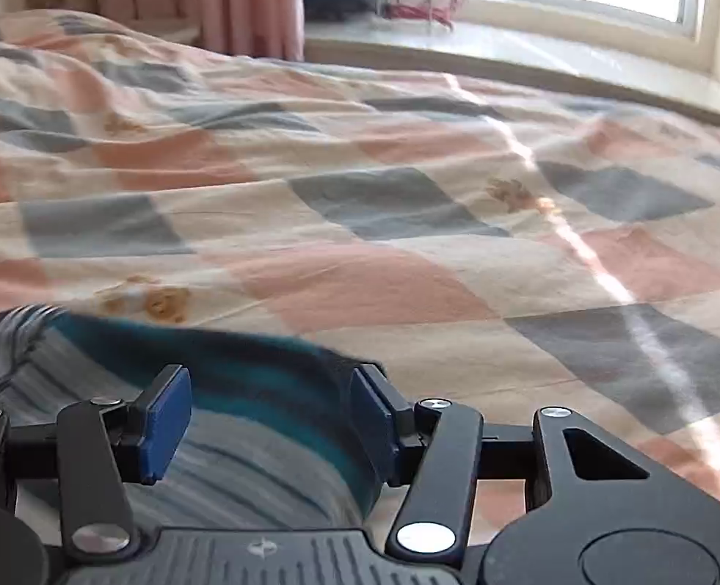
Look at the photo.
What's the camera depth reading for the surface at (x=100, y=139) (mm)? roughly 587 millimeters
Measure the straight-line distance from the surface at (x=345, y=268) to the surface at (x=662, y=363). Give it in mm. roughly 244 millimeters
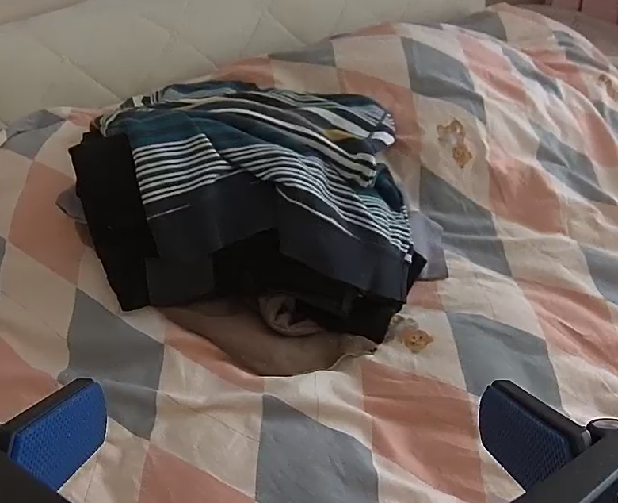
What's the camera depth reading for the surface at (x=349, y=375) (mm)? roughly 695 millimeters
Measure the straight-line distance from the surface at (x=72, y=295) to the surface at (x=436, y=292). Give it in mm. roughly 481 millimeters
